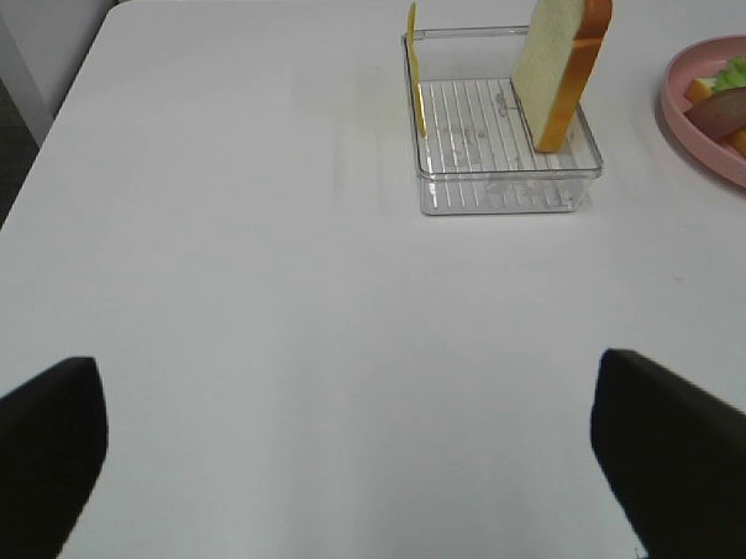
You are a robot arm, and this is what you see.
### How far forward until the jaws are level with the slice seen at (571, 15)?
roughly 0.373m

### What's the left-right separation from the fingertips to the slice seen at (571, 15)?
right by 0.168m

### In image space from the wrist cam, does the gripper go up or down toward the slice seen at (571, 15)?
up

